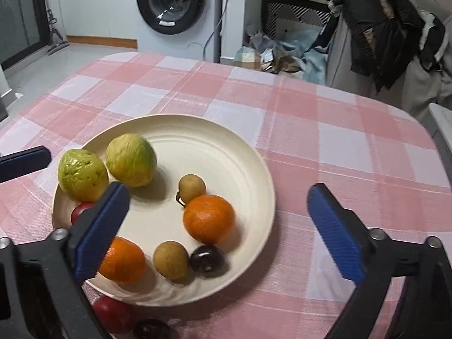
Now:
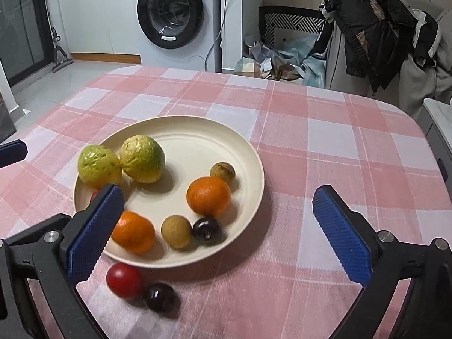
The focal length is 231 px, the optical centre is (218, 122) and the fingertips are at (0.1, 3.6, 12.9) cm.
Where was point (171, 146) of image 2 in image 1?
[165, 149]
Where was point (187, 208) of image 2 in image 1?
[184, 231]
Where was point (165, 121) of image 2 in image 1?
[160, 120]
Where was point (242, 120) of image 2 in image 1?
[247, 121]
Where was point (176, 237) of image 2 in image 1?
[171, 269]
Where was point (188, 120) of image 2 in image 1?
[186, 120]
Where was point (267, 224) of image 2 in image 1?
[274, 250]
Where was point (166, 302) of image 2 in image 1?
out of view
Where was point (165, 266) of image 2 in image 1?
[158, 305]
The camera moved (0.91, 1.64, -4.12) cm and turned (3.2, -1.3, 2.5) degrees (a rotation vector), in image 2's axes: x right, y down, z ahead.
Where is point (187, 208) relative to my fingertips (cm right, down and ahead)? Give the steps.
Match in image 1: (184, 231)
Lens distortion: too large to triangulate
Estimated depth ≈ 21.9 cm
Right of the camera ≈ -3.1 cm
Down from the camera ≈ 8.5 cm
From the fingertips = (right, down, depth) - fingertips = (-3.1, 8.5, 21.9) - (0.1, 3.6, 12.9) = (-3.2, 4.9, 9.0) cm
If I closed now, would that point be between the fingertips? no
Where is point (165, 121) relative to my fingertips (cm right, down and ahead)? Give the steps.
Match in image 1: (160, 120)
Lens distortion: small
With the camera's turn undone = (160, 120) rotated by (-3.2, 1.3, -2.5) degrees = (166, 135)
Parallax in y = 135 - 121 = 14 px
Pixels from centre = 135 - 122 = 13 px
Depth = (focal length · move down - pixels from centre · move ahead) / parallax = (231 · 1.64 - 13 · (-4.12)) / 14 = (378.84 - (-53.56)) / 14 = 432.4 / 14 = 30.9 cm
Right of the camera = (x - centre x) · depth / focal length = (165 - 218) · 30.9 / 231 = -7.1 cm
Down from the camera = (y - centre y) · depth / focal length = (121 - 122) · 30.9 / 231 = -0.1 cm
From the fingertips = (right, down, depth) - fingertips = (-7.1, -0.1, 30.9) - (0.1, 3.6, 12.9) = (-7.2, -3.7, 18.0) cm
If I closed now, would that point be between the fingertips? no
